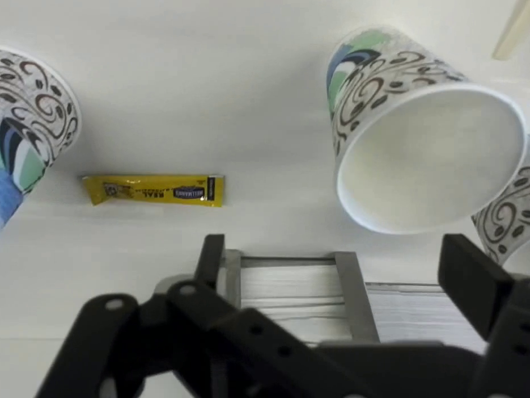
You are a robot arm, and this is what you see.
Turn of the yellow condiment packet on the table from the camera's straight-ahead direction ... 82°
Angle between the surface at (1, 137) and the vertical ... 7°
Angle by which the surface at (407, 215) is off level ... 67°
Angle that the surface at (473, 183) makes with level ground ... 68°
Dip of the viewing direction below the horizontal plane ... 48°
